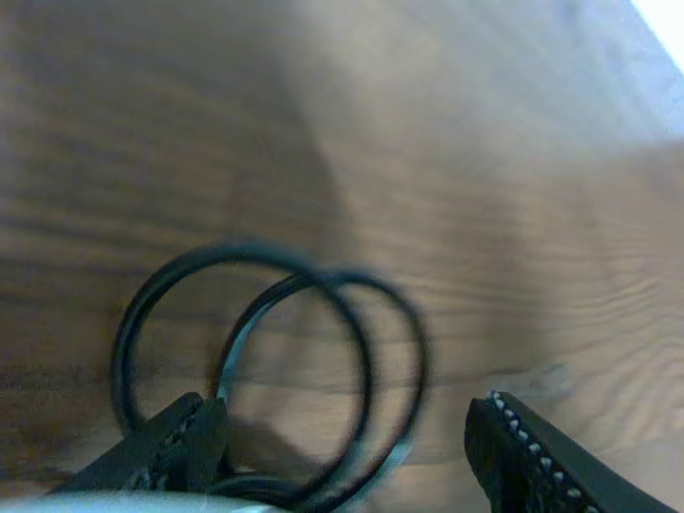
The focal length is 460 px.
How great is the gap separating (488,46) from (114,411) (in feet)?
0.72

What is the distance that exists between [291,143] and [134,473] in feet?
0.34

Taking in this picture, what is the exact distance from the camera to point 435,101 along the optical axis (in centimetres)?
19.5

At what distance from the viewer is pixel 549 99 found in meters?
0.27

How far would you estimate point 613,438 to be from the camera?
29.3cm

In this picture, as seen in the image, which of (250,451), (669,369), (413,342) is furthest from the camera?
(669,369)

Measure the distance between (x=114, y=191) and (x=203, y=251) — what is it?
2.6 cm

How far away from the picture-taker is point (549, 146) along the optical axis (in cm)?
26.1

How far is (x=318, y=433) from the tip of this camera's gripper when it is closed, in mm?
55

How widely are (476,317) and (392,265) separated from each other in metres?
0.06

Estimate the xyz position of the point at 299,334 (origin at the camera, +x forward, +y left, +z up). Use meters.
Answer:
(0.143, 0.013, -0.024)

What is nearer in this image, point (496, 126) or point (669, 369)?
point (496, 126)

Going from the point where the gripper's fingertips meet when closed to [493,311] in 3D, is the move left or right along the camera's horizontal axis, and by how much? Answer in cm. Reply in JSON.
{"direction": "right", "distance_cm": 7.0}

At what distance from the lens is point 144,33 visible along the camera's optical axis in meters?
0.12

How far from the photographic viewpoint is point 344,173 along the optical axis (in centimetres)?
15.9

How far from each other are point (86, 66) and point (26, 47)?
0.01 m

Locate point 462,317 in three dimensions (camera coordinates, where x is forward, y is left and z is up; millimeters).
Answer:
(198, -52, -26)

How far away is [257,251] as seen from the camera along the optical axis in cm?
13.5

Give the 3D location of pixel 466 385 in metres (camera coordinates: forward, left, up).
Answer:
(0.196, -0.053, -0.055)

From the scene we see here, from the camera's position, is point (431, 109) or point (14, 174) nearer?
point (14, 174)

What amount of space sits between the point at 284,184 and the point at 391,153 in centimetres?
5.1

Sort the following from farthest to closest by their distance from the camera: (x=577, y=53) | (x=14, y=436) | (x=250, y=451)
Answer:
(x=577, y=53)
(x=250, y=451)
(x=14, y=436)

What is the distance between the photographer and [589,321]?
280 millimetres

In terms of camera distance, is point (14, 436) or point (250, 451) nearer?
point (14, 436)

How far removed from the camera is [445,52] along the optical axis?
0.20 m

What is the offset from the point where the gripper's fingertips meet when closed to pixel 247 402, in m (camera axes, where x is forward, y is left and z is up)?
(0.035, 0.027, -0.007)

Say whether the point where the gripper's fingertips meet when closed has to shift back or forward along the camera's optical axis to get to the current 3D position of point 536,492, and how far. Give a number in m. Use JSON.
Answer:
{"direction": "back", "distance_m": 0.020}
